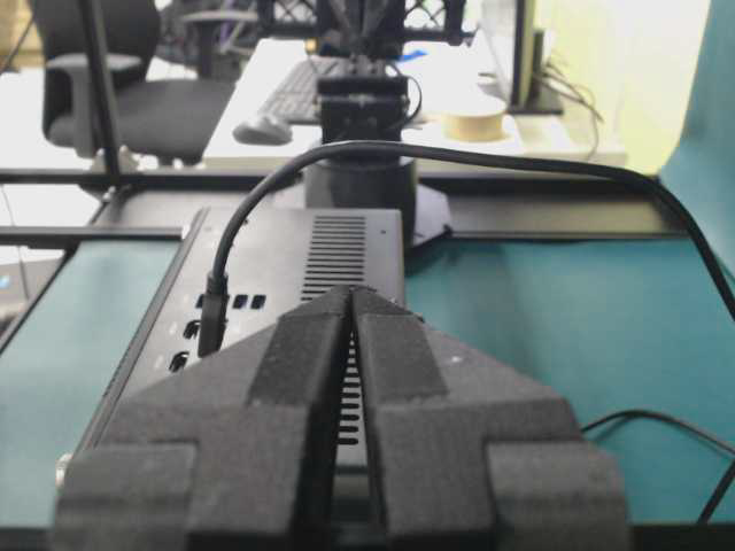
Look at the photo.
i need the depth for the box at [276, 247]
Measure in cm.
about 39.2 centimeters
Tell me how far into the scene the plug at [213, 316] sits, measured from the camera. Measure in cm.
about 28.5 centimeters
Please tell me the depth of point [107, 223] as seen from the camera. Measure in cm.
about 83.6 centimeters
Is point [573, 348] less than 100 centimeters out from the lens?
yes
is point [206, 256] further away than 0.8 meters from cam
no
